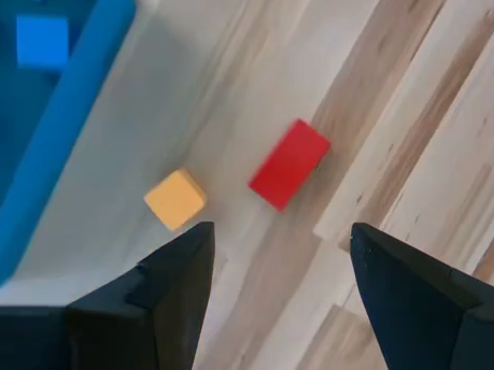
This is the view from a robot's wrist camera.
Query: After a quarter turn clockwise, is the red block at x=301, y=148 below or above the small orange cube at x=174, y=199?
1. below
2. above
Result: 1
Query: If the photo were rotated 90 degrees clockwise, would the red block at x=301, y=148 appear above or below the small orange cube at x=174, y=199?
1. below
2. above
Result: 1
